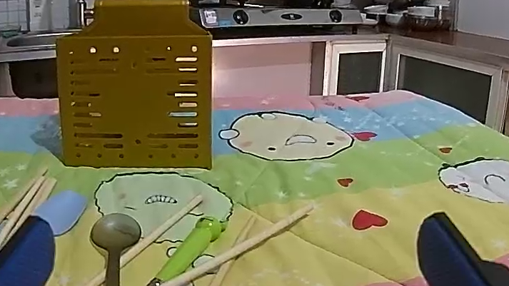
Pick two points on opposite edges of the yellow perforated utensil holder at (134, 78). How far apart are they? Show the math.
True span ≈ 14.9 cm
Edges: (58, 83), (210, 83)
Span in pixels = 210 - 58 = 152 px
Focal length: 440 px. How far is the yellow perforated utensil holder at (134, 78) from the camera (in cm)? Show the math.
Depth = focal length * true span / span in pixels = 440 * 14.9 / 152 = 43.1 cm
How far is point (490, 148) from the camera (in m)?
0.41
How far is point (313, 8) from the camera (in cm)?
163.8
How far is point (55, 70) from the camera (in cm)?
124.7
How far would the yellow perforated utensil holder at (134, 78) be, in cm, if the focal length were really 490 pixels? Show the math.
Depth = focal length * true span / span in pixels = 490 * 14.9 / 152 = 48.0 cm
